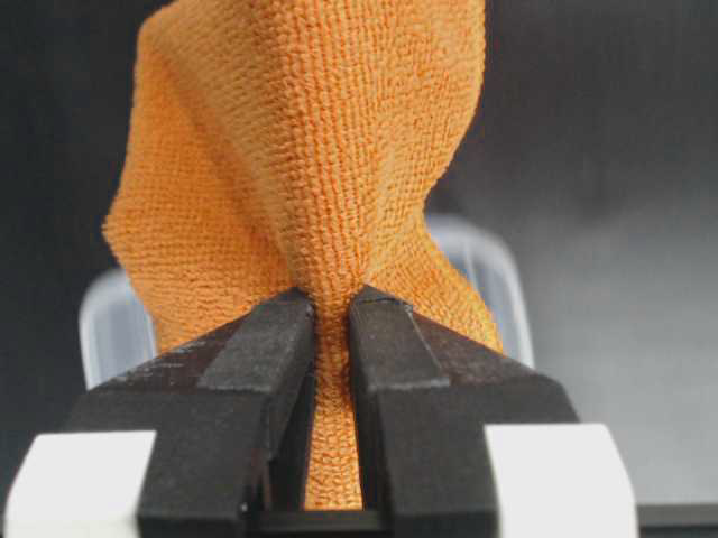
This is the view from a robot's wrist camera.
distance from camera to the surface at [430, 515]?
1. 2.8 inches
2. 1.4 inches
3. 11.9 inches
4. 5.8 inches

1

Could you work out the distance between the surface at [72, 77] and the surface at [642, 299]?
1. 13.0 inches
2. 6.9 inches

1

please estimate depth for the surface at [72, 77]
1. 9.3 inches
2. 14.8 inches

2

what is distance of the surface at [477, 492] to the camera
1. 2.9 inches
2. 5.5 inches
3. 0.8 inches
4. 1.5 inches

1

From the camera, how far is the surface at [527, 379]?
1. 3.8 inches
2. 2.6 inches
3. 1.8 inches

1

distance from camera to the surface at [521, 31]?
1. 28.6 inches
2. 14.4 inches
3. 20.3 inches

2

